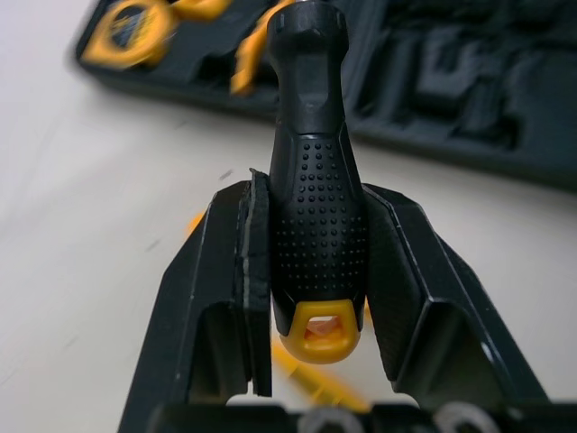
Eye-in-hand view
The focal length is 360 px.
**Question:** Compared with the point at (385, 364), is the point at (401, 66) closer to the camera? (yes/no)
**Answer:** no

**Question:** The point at (347, 146) or the point at (404, 302): which one is nearer the camera?
**Answer:** point at (404, 302)

**Question:** What's the range from the camera to the black-handled screwdriver located at (315, 225), in centimeters?
**Answer:** 7.8

